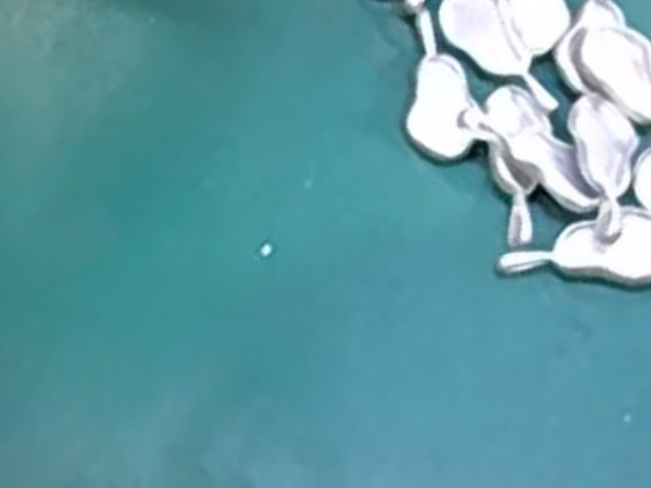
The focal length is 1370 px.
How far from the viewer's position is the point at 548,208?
33.5cm

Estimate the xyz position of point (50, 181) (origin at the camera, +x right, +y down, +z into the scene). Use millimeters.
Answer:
(-69, -16, 346)

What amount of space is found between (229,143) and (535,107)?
3.07 inches

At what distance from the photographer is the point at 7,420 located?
318 millimetres

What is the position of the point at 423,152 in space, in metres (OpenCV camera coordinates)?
(0.025, -0.023, 0.345)

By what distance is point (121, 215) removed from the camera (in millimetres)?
341

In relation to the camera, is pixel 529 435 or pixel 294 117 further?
pixel 294 117

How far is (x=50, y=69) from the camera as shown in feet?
1.18

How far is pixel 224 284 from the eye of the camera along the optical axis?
332 mm

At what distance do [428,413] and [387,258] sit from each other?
1.59 inches

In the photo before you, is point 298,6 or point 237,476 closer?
point 237,476

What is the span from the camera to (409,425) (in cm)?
31.6

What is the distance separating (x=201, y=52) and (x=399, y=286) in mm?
85

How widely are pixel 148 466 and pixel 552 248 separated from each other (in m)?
0.11

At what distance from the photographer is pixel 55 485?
312 millimetres

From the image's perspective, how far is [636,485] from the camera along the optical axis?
0.31 m

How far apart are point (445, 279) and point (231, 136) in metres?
0.07

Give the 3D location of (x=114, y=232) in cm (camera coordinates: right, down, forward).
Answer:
(-5.2, -0.3, 34.0)

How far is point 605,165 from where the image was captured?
1.103 ft

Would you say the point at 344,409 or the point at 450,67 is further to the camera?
the point at 450,67

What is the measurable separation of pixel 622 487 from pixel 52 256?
5.74 inches
